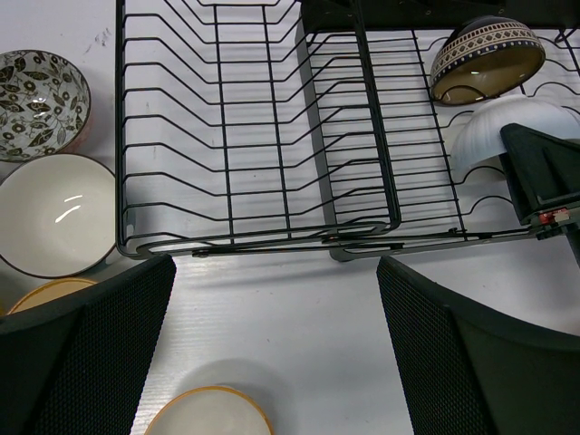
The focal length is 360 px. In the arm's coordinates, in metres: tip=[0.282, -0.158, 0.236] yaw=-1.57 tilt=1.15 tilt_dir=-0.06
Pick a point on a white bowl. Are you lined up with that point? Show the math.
White bowl: at (57, 199)
Going straight down, the gripper lands at: (253, 293)
Error right in the image ≈ -0.199 m
Error up in the image ≈ 0.085 m
Image right, in the arm's axes = (cos(yaw), sin(yaw)) = (cos(-1.57), sin(-1.57)) = (0.001, -1.000)
Image up, in the arm's axes = (-sin(yaw), cos(yaw)) = (1.000, 0.001)
Move = error right × image right + error up × image up = -0.199 × (0.001, -1.000) + 0.085 × (1.000, 0.001) = (0.085, 0.199) m
Target = tip + move = (0.282, -0.158) + (0.085, 0.199) = (0.367, 0.041) m
Distance to move = √(0.085² + 0.199²) = 0.216 m
Lined up (within 0.02 m)? 0.216 ≥ 0.02, so no
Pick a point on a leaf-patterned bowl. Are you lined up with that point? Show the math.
Leaf-patterned bowl: at (45, 94)
Going straight down, the gripper lands at: (253, 293)
Error right in the image ≈ -0.233 m
Error up in the image ≈ 0.203 m
Image right, in the arm's axes = (cos(yaw), sin(yaw)) = (cos(-1.57), sin(-1.57)) = (0.001, -1.000)
Image up, in the arm's axes = (-sin(yaw), cos(yaw)) = (1.000, 0.001)
Move = error right × image right + error up × image up = -0.233 × (0.001, -1.000) + 0.203 × (1.000, 0.001) = (0.203, 0.233) m
Target = tip + move = (0.282, -0.158) + (0.203, 0.233) = (0.485, 0.075) m
Distance to move = √(0.203² + 0.233²) = 0.309 m
Lined up (within 0.02 m)? 0.309 ≥ 0.02, so no
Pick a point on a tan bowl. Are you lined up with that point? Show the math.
Tan bowl: at (57, 289)
Going straight down, the gripper lands at: (253, 293)
Error right in the image ≈ -0.172 m
Error up in the image ≈ -0.004 m
Image right, in the arm's axes = (cos(yaw), sin(yaw)) = (cos(-1.57), sin(-1.57)) = (0.001, -1.000)
Image up, in the arm's axes = (-sin(yaw), cos(yaw)) = (1.000, 0.001)
Move = error right × image right + error up × image up = -0.172 × (0.001, -1.000) + (-0.004) × (1.000, 0.001) = (-0.004, 0.172) m
Target = tip + move = (0.282, -0.158) + (-0.004, 0.172) = (0.278, 0.014) m
Distance to move = √((-0.004)² + 0.172²) = 0.172 m
Lined up (within 0.02 m)? 0.172 ≥ 0.02, so no
